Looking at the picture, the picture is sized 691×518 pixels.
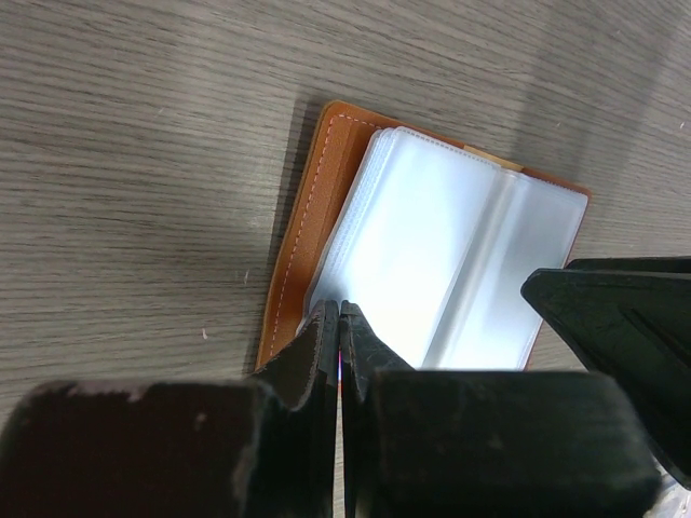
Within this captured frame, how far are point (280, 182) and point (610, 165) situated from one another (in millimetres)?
182

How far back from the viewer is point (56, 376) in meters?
0.118

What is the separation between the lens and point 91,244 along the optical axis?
0.111m

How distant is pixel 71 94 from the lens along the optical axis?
0.324 feet

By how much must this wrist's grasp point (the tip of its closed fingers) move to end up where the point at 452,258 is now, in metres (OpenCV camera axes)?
(0.045, -0.019, 0.018)

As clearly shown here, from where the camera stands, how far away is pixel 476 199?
163 mm

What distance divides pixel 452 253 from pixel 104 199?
0.120m

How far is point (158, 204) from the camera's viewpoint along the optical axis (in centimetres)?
11.6

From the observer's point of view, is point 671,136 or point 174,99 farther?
point 671,136

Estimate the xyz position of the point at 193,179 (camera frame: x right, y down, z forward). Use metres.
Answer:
(-0.043, -0.023, 0.119)

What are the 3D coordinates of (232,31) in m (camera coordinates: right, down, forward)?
(-0.030, -0.061, 0.111)

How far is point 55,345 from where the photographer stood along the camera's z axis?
4.52 inches

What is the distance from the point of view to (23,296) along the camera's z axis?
0.107 meters

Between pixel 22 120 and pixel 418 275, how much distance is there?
0.127 meters

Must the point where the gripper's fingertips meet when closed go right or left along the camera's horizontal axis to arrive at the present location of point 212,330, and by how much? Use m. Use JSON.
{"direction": "left", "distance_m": 0.040}

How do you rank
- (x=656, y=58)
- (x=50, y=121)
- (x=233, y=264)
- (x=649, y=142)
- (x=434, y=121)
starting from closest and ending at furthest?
(x=50, y=121)
(x=233, y=264)
(x=434, y=121)
(x=656, y=58)
(x=649, y=142)

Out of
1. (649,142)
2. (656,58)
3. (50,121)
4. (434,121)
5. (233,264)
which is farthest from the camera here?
(649,142)

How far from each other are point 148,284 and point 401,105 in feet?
0.325

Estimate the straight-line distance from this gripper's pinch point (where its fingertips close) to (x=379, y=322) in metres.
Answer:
0.021

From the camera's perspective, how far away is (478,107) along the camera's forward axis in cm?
16.2

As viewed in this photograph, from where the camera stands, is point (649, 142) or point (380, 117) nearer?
point (380, 117)

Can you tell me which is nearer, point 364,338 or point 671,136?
point 364,338

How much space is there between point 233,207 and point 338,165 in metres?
0.035

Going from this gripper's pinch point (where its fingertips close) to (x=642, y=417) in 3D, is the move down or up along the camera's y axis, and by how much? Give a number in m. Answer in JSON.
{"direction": "down", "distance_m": 0.033}

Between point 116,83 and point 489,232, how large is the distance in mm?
138

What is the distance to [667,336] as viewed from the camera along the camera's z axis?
0.133 metres

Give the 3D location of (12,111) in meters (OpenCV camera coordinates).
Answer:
(-0.075, -0.034, 0.094)
